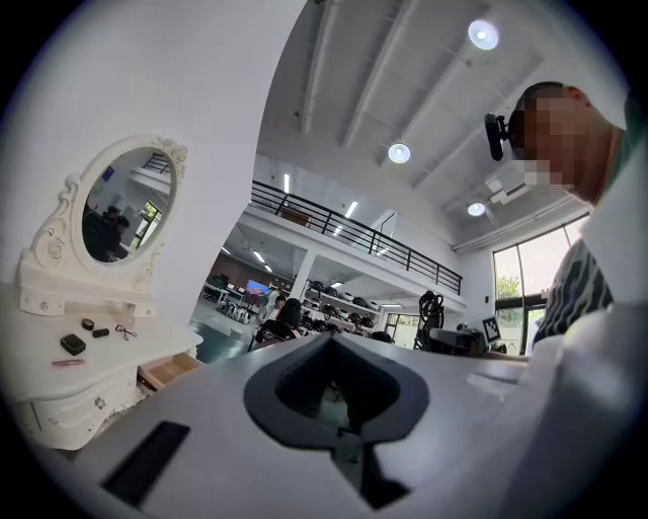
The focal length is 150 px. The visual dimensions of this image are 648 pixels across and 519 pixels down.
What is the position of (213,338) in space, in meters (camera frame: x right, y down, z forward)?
(-2.315, 1.630, 2.497)

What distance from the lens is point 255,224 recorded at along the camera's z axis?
3476 millimetres

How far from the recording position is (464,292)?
14.246ft

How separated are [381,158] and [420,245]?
10.756 feet

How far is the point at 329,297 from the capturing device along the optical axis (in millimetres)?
3502

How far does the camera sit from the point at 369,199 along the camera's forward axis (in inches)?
211.32

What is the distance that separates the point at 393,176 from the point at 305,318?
17.558ft

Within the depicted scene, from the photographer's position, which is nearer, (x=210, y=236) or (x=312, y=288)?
(x=210, y=236)

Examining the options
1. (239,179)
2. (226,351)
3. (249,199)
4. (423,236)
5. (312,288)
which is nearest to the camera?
(239,179)

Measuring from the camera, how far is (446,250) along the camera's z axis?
4.995m

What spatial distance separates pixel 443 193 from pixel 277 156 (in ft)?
19.471

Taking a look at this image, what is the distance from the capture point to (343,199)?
18.915 feet

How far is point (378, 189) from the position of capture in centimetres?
491.6

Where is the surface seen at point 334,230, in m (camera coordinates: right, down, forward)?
(0.224, -0.768, 4.175)

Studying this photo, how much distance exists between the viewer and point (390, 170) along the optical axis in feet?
15.176

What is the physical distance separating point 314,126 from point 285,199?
112.78 inches

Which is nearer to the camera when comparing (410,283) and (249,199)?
(249,199)

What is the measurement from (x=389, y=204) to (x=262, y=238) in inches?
171.01

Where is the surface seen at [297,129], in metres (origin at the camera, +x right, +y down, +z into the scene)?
(-0.966, -4.255, 4.112)

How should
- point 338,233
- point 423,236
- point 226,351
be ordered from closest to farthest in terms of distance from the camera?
point 226,351, point 338,233, point 423,236

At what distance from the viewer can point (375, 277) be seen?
3758 mm

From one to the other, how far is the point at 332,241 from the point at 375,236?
1.408 m

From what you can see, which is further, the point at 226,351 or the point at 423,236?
the point at 423,236
